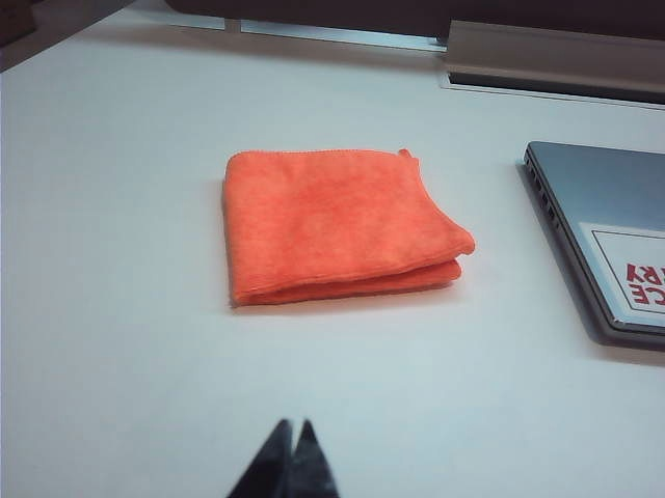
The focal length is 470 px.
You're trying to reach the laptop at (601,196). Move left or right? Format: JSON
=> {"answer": "right"}
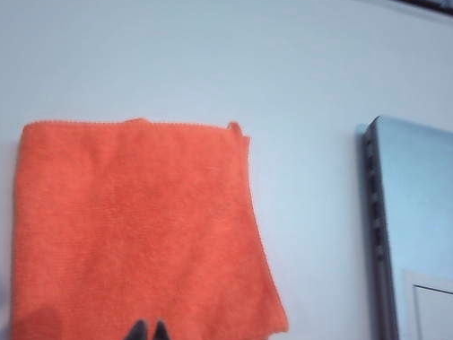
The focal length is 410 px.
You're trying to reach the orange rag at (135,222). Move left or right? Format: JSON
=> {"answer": "left"}
